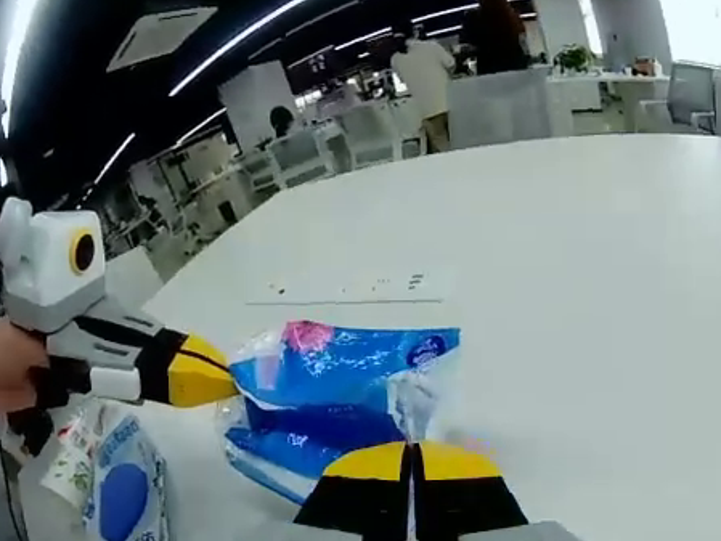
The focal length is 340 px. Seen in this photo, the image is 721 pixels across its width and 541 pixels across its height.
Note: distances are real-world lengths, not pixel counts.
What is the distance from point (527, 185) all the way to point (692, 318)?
1.179ft

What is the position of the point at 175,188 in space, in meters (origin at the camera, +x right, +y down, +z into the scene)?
(-3.166, -1.409, 5.041)

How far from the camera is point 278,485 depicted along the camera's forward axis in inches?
5.97

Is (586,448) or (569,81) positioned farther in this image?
(569,81)

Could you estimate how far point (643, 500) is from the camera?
9.9 cm

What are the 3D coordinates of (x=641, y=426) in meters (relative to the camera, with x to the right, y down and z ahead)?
(0.167, 0.093, 0.135)

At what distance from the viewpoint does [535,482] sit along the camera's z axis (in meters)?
0.144

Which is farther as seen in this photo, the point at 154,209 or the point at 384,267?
the point at 154,209

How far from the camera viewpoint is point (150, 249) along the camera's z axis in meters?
4.317

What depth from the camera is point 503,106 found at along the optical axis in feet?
3.886

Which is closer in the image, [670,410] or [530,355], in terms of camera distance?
[670,410]

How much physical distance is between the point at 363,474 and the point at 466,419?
0.480 feet

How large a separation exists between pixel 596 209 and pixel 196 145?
6.001 meters

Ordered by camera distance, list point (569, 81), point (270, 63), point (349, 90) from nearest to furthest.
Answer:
point (569, 81), point (349, 90), point (270, 63)

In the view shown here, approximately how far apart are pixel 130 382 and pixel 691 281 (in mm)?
433

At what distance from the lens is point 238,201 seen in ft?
13.806

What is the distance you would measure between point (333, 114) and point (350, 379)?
361.4cm

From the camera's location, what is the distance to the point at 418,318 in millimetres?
311

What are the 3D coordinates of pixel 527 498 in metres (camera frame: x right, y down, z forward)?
(0.088, 0.126, 0.138)

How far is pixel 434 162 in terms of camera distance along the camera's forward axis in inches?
30.35

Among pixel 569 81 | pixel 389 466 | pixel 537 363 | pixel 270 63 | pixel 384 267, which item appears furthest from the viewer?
pixel 270 63

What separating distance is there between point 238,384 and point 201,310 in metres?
0.406

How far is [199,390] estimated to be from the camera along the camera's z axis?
0.173 meters
